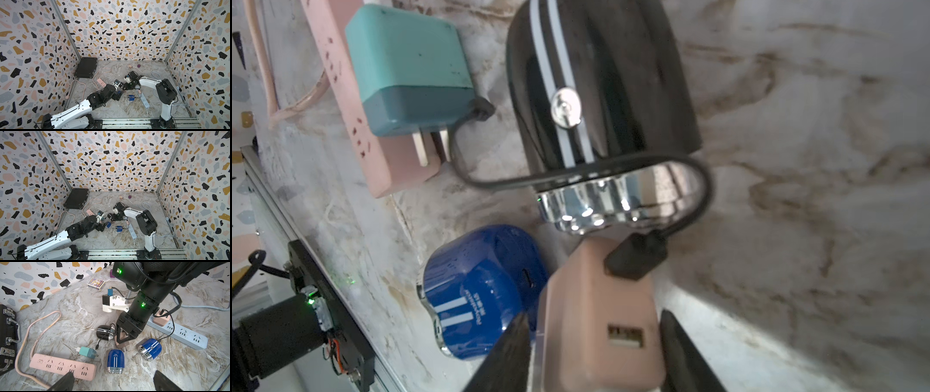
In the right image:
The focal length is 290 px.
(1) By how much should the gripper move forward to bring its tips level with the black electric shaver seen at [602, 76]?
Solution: about 1.0 cm
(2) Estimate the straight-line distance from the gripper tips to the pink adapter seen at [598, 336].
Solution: about 2.4 cm
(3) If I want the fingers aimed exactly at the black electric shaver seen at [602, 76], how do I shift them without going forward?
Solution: 0.1 cm right, 7.4 cm up
